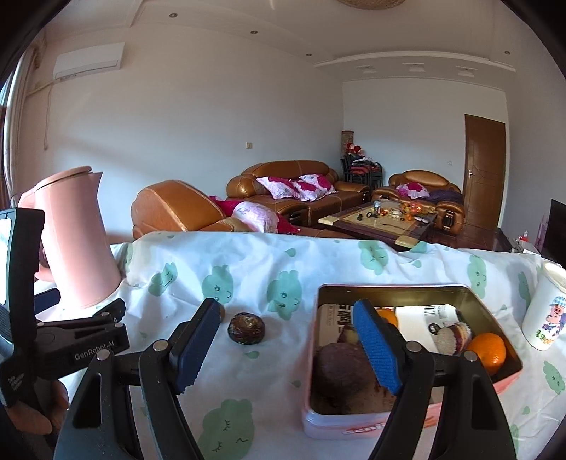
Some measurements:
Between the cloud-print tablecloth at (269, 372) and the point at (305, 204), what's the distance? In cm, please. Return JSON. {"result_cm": 222.2}
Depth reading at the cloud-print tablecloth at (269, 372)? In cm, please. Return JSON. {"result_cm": 17.6}
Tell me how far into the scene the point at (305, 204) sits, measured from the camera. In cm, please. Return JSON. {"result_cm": 231.9}
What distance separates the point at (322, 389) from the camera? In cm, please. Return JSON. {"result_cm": 13.3}
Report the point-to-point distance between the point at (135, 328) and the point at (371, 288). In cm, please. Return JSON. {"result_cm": 28.1}
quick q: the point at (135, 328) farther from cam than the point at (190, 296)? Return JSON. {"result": false}
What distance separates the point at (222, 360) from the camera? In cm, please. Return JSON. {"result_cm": 18.7}
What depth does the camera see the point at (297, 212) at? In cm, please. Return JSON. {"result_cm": 221.1}
